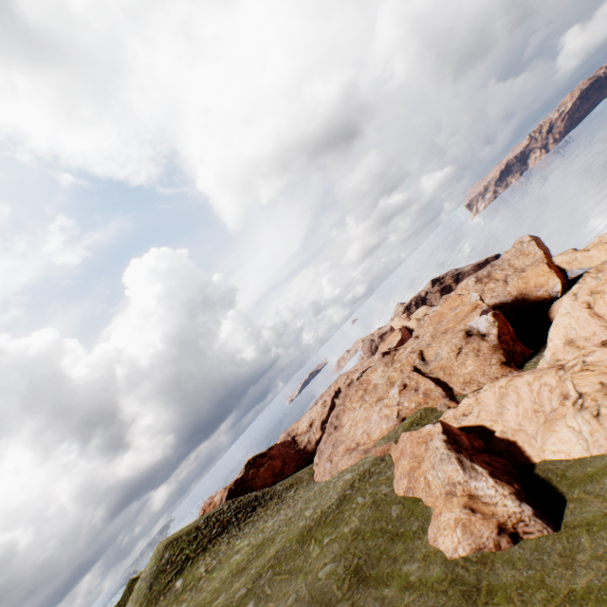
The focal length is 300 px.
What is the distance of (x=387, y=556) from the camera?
16016 mm

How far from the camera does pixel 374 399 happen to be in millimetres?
51375

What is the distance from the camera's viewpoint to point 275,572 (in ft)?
70.5

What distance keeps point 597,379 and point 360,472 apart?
21.0 metres

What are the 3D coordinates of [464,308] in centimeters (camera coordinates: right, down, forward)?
(2610, 85, 4928)

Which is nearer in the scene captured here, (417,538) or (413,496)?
(417,538)

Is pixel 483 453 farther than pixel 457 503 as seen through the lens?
Yes

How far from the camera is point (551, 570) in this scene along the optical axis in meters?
10.5

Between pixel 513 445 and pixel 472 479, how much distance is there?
4934mm

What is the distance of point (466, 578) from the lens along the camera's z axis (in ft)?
39.7

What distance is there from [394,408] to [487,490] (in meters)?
26.4

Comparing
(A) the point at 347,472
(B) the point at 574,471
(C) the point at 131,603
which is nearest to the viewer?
(B) the point at 574,471

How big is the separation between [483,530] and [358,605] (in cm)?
648

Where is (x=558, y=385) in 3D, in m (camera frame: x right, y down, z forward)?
(15.01, 4.84, 17.89)

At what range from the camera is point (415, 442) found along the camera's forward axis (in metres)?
25.0

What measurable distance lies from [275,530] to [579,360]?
30.0 m

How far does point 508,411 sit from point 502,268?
53.8 metres

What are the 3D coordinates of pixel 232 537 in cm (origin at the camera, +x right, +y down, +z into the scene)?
(-859, 2843, 3691)

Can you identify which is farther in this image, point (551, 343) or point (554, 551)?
point (551, 343)

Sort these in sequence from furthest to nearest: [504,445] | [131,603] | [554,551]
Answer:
[131,603]
[504,445]
[554,551]

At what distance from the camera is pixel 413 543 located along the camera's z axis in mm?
15914

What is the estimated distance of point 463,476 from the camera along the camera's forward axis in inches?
647

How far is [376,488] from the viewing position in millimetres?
24719
